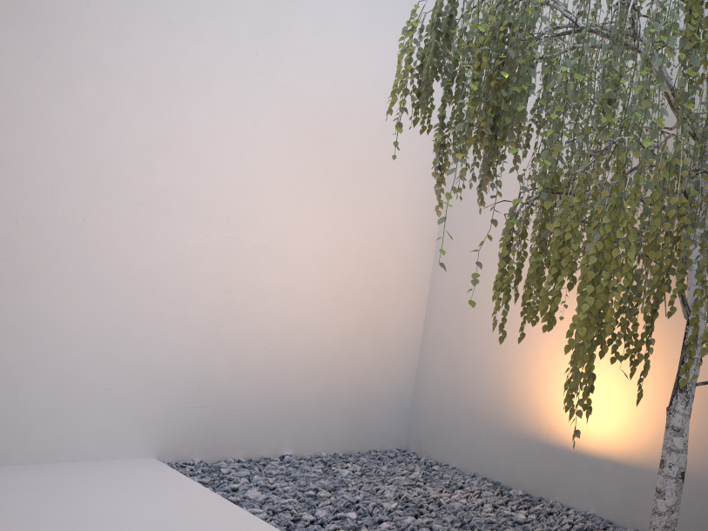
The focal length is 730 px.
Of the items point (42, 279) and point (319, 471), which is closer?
point (42, 279)

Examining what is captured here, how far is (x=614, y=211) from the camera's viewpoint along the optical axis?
1662mm

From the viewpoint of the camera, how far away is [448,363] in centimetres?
456

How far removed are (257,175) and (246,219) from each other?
0.79 ft

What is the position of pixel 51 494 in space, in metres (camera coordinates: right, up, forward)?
(-1.10, -0.89, 3.31)

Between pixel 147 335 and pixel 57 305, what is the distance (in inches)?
15.5

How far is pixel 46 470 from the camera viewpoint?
12.1 feet

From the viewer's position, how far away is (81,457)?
3877mm

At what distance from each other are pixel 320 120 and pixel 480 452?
2105mm

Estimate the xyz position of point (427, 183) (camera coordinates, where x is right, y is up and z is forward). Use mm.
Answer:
(449, 527, 4798)

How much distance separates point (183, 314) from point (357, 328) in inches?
38.7

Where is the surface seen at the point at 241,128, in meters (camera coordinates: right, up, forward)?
(-0.55, 0.70, 4.18)

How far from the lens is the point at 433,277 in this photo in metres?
4.83

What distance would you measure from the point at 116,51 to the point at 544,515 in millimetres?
2962

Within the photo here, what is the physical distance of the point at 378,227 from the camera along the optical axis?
15.2 ft

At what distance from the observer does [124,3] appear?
3.88m

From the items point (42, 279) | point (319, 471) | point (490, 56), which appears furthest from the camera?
point (319, 471)

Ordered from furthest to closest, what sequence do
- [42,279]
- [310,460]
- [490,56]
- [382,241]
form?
1. [382,241]
2. [310,460]
3. [42,279]
4. [490,56]

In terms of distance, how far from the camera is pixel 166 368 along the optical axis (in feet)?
13.3

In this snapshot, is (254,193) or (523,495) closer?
(523,495)

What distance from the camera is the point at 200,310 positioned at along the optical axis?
412 centimetres

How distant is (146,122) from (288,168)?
71cm
